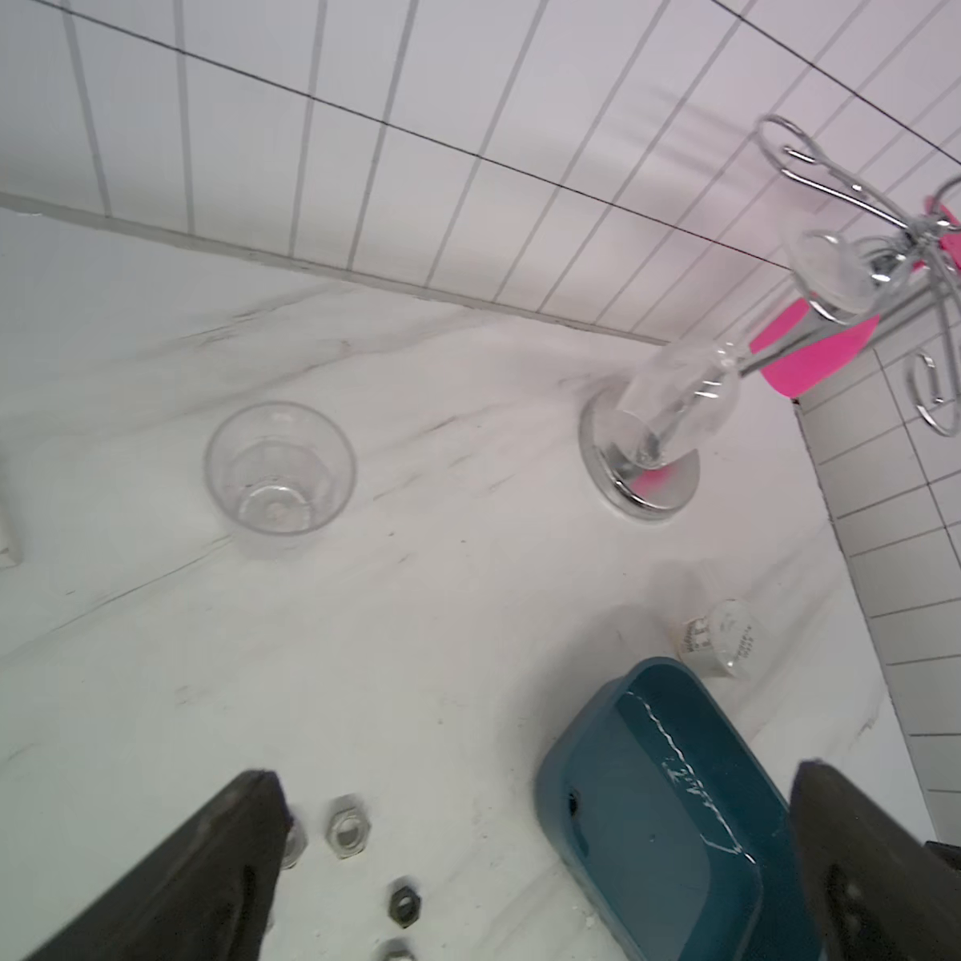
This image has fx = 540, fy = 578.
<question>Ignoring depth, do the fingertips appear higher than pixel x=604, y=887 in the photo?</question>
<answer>Yes.</answer>
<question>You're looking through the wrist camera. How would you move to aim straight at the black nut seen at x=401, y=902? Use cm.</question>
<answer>About 7.3 cm left and 29.4 cm down.</answer>
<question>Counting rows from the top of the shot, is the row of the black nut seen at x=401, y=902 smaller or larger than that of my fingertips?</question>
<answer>The row number is larger for the black nut seen at x=401, y=902.</answer>
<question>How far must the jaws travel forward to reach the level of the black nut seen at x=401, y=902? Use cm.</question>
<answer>That'd be 13.3 cm.</answer>
